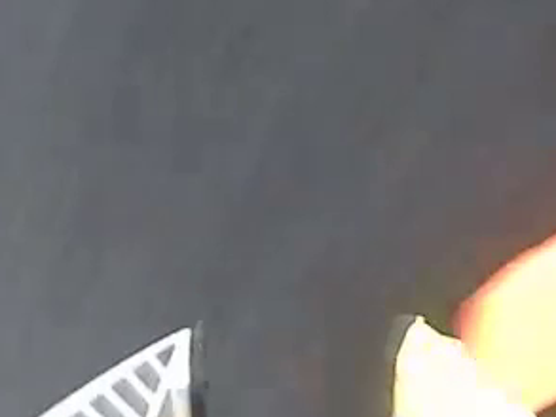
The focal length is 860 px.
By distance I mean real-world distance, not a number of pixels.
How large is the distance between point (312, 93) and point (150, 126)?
0.031 meters

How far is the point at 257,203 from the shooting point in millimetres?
166

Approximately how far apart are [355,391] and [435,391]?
2.42 inches

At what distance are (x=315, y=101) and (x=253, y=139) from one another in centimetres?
1.4

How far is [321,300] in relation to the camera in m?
0.168

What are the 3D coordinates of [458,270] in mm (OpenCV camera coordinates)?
(35, 12, 169)

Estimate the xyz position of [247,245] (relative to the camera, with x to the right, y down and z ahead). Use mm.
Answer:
(-6, 7, 167)

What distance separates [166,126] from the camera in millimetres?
165

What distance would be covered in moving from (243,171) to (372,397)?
51mm

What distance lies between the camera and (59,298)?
16.6cm

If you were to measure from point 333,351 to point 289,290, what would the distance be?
15 mm

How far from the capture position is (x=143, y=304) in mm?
167

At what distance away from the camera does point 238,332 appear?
168 millimetres

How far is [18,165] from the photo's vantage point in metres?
0.164

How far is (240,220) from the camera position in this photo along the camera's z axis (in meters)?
0.166

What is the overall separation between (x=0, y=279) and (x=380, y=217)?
0.075 meters

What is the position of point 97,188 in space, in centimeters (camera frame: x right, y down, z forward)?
(-3.5, -0.4, 16.5)

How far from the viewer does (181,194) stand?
0.166 metres
